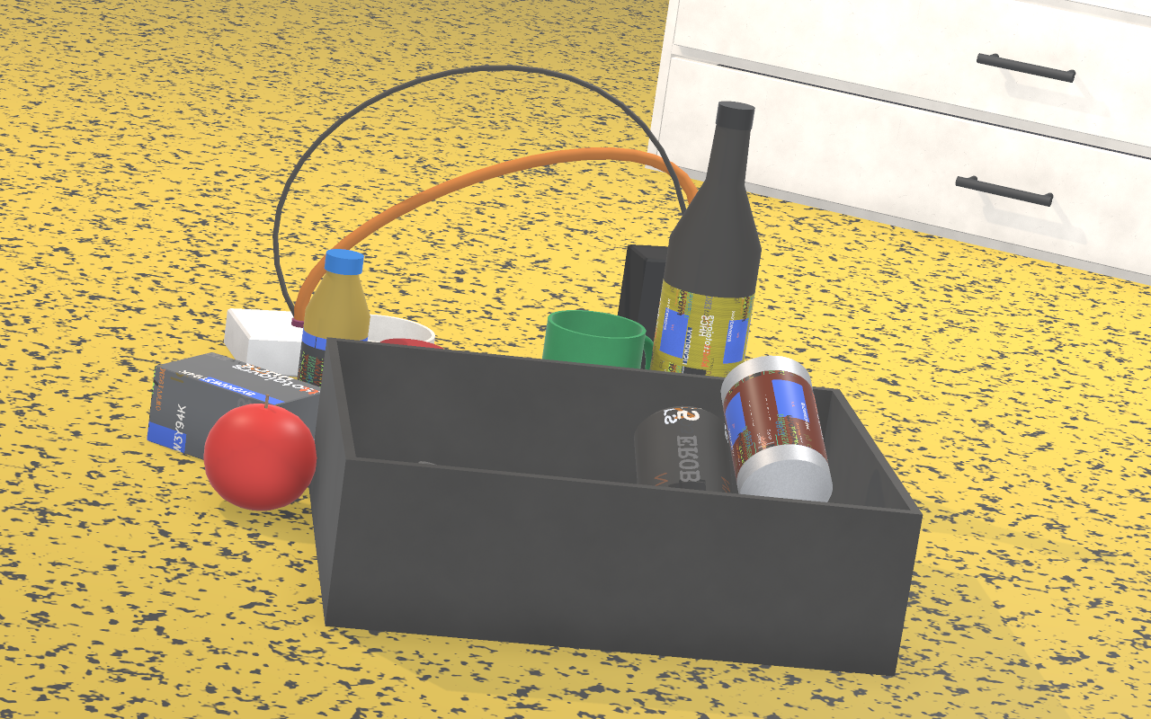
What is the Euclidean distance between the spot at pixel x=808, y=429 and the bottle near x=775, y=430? 0.03 m
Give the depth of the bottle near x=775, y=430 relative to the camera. 2.32 m
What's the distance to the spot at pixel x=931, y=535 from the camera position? 2.62 m
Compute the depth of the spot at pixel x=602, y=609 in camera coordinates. 2.25 m
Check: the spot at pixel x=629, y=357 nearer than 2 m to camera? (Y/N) N
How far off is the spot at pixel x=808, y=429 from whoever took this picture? 2.33 m
